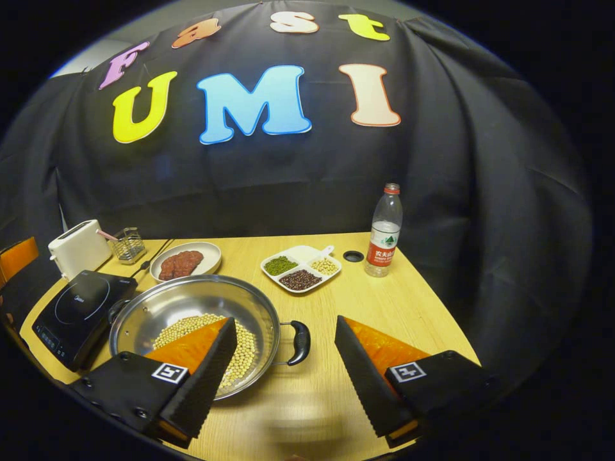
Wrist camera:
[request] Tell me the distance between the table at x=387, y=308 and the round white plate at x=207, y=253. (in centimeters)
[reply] The distance of the table at x=387, y=308 from the round white plate at x=207, y=253 is about 48.2 cm.
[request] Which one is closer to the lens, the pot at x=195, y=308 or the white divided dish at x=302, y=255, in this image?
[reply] Between the white divided dish at x=302, y=255 and the pot at x=195, y=308, the nearer to the camera turns out to be the pot.
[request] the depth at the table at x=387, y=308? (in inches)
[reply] In camera coordinates, the table at x=387, y=308 has a depth of 13.4 in.
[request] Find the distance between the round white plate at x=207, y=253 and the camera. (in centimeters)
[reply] Looking through the camera, the round white plate at x=207, y=253 is about 53.1 cm away.
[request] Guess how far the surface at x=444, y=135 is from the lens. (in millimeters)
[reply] The range from the camera to the surface at x=444, y=135 is 519 mm.
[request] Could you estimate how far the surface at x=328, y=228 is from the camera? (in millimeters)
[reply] The distance from the camera to the surface at x=328, y=228 is 682 mm.
